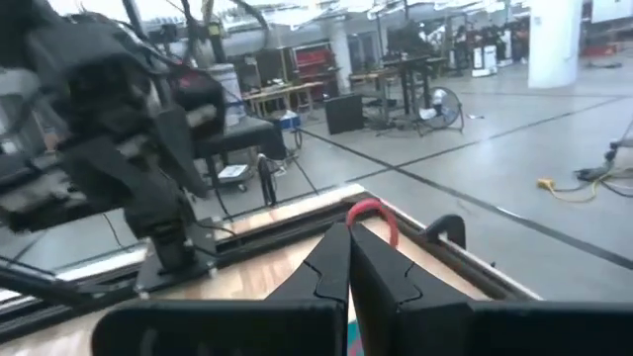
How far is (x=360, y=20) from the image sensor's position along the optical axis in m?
4.456

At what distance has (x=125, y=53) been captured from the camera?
0.226 metres

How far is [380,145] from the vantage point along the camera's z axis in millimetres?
4037

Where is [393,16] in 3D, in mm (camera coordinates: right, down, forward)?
(1065, -2303, 4459)

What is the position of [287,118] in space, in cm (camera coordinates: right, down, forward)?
(-41.6, -87.1, 447.0)

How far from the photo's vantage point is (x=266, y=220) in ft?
2.229

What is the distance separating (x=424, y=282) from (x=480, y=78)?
18.193 feet

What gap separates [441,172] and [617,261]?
1529 millimetres

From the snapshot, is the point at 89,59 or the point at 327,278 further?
the point at 89,59

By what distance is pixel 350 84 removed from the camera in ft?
15.415

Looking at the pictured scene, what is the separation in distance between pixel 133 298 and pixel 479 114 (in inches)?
185.71

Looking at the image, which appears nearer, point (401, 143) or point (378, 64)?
point (401, 143)

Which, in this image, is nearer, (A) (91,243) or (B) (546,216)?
(B) (546,216)

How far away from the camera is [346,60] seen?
460.4 centimetres

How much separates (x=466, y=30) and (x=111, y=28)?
5336 mm

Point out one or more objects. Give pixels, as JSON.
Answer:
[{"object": "red band", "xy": [371, 206]}]

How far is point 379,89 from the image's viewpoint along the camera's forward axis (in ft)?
15.385

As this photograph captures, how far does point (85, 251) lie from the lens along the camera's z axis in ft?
8.202
